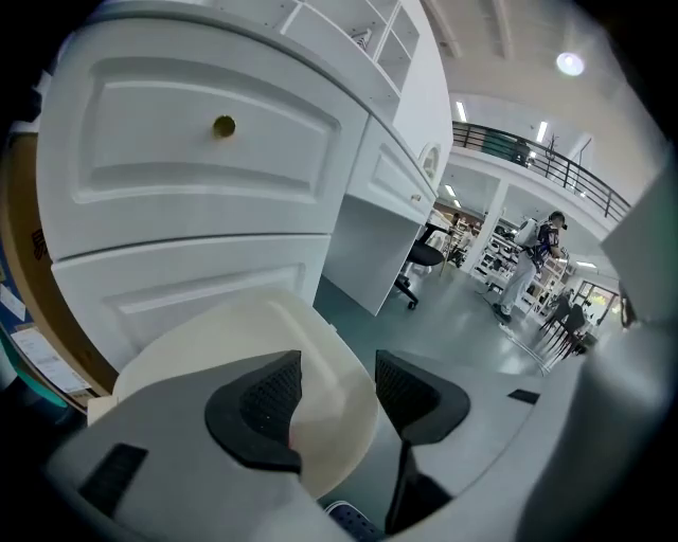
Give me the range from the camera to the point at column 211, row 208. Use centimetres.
approx. 13.3 cm

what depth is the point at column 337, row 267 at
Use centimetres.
approx. 115.4 cm

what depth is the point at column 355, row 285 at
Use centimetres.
approx. 107.2 cm

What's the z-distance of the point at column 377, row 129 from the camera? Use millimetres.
approx. 225 mm

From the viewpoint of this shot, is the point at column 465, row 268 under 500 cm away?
yep

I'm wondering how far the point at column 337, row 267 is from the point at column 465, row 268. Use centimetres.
approx. 419.7 cm

